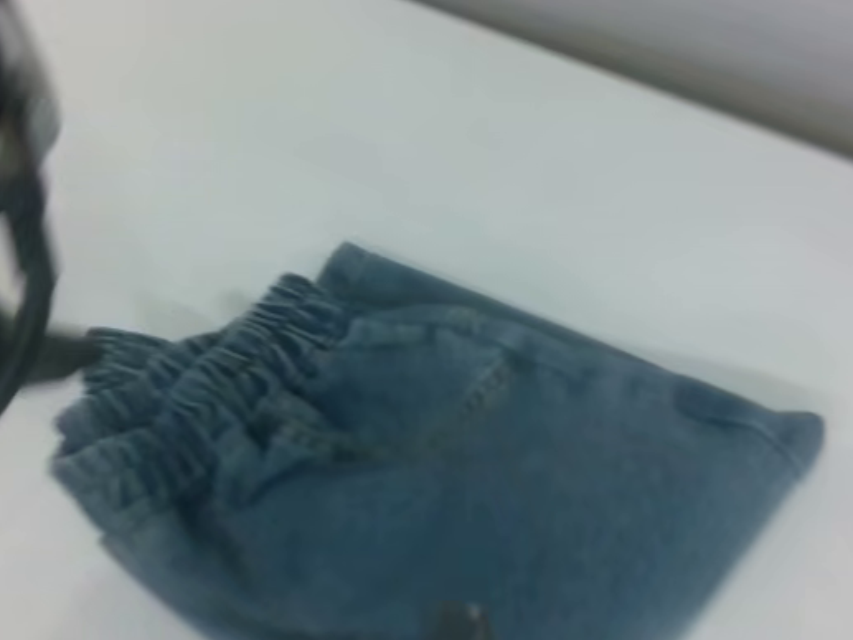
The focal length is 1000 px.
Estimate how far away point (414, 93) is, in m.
0.578
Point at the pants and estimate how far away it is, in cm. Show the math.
Location: (515, 489)
Edge pixels: (84, 389), (697, 614)
Apparent size = √((697 - 84)² + (614 - 389)²) = 653 px
Real size ≈ 32.0 cm
Depth = focal length · real size / apparent size = 1000 · 32.0 / 653 = 49.0 cm
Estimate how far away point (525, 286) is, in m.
0.511
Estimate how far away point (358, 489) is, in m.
0.478
